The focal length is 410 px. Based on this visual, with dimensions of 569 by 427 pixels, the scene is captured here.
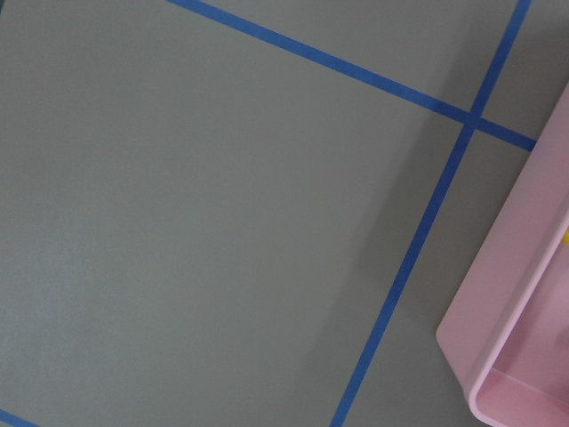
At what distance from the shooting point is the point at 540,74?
325 millimetres

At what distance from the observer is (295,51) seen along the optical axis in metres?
0.333

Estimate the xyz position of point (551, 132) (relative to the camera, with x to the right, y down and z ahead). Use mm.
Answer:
(200, -62, 309)

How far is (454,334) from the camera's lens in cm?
30.8

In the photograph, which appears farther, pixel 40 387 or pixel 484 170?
pixel 40 387

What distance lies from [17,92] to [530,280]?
0.406m

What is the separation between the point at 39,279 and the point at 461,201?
1.192 feet

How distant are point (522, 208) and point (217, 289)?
0.802 feet

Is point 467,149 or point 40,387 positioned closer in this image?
point 467,149

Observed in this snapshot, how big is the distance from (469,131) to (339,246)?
0.459 feet

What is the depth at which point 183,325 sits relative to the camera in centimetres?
35.6

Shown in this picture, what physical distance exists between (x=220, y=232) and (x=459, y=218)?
0.645 ft

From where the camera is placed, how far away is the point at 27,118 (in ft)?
1.133

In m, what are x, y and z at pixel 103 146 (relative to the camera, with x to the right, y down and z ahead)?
(-0.151, -0.058, 0.345)

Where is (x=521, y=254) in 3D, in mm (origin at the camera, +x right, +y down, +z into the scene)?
(152, 25, 266)

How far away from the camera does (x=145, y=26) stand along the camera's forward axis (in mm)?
336

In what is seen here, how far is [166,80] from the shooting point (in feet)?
1.111

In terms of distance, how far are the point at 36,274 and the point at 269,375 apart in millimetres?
220

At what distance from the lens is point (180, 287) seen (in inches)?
13.91

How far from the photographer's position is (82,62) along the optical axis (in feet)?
1.115
